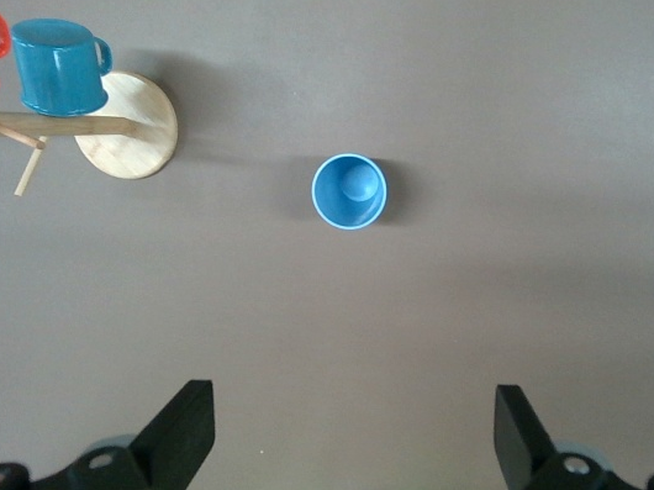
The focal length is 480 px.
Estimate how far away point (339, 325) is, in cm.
64.7
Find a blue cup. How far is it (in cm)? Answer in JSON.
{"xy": [64, 62], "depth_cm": 44.1}
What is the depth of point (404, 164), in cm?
59.9
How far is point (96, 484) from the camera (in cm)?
10.0
